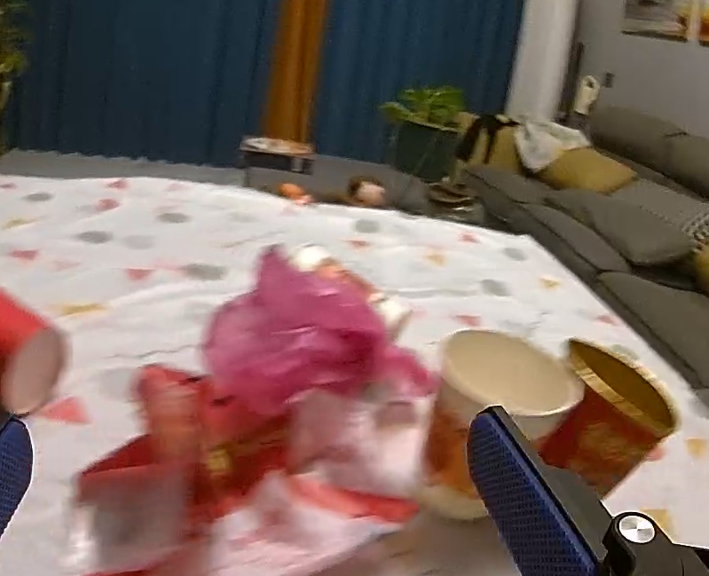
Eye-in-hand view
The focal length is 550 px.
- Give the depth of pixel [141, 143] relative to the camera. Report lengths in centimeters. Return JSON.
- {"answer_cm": 306.6}
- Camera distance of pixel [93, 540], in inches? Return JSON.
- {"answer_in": 7.6}
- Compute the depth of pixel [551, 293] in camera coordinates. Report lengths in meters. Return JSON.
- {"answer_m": 0.583}
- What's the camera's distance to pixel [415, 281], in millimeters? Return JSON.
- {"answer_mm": 528}
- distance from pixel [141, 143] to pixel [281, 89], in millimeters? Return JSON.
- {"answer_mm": 934}
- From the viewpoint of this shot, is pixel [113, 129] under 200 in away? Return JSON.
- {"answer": true}
